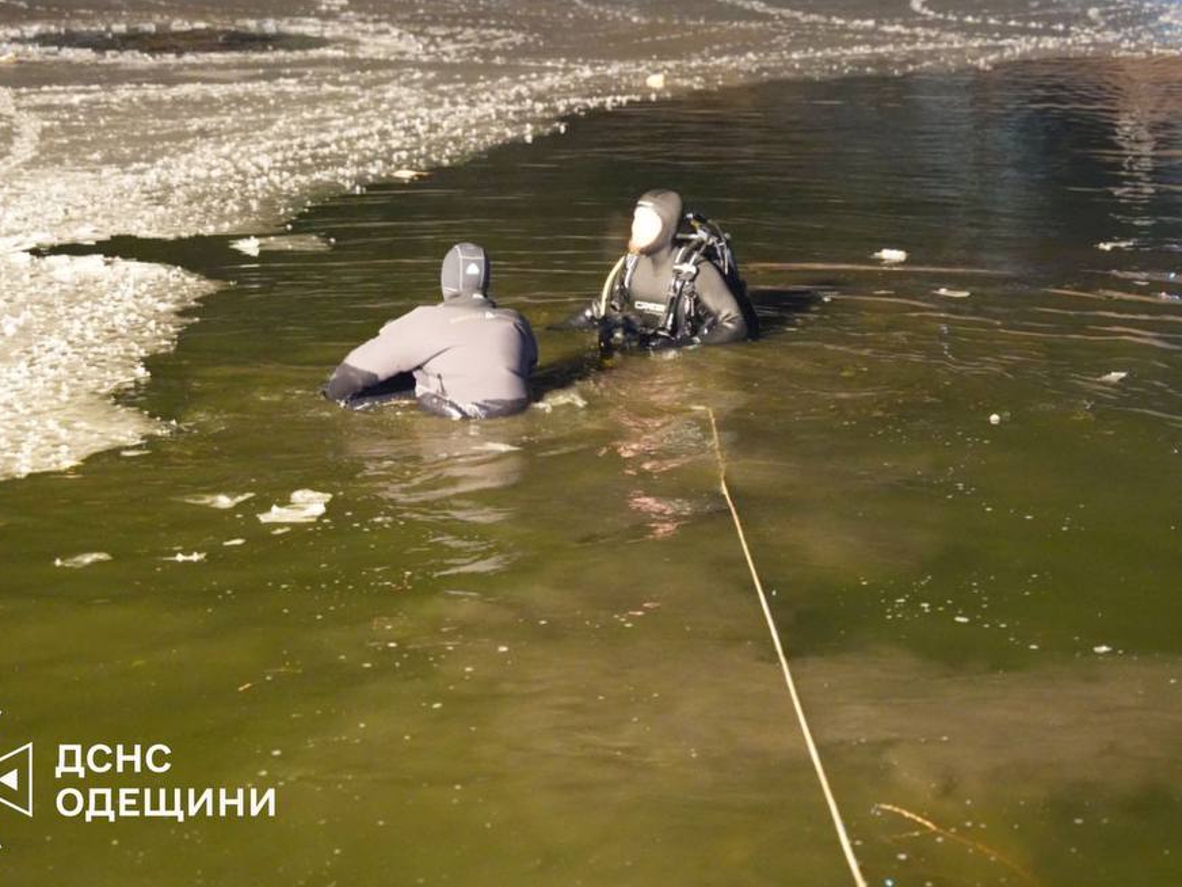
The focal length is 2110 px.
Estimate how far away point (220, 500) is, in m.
7.023
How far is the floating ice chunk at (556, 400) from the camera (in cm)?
819.5
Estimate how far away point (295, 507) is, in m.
6.938
